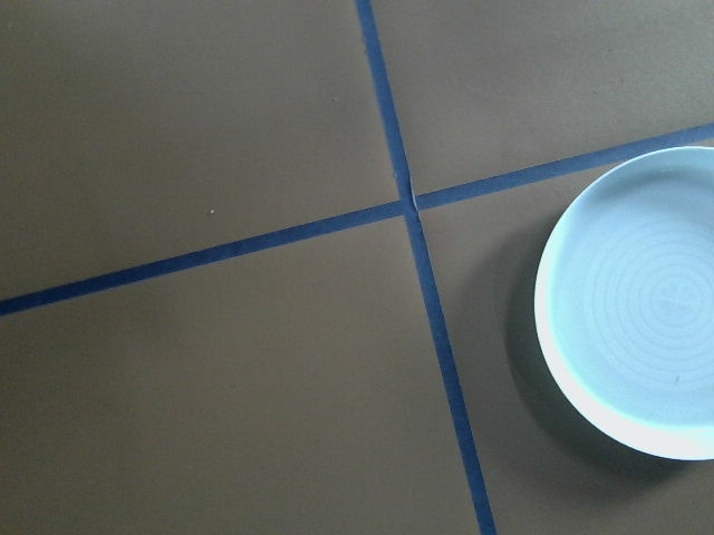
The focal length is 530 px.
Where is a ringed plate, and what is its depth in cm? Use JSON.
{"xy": [640, 300], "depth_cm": 33.3}
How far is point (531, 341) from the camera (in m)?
0.342
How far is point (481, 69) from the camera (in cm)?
34.8
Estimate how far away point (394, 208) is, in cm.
34.9
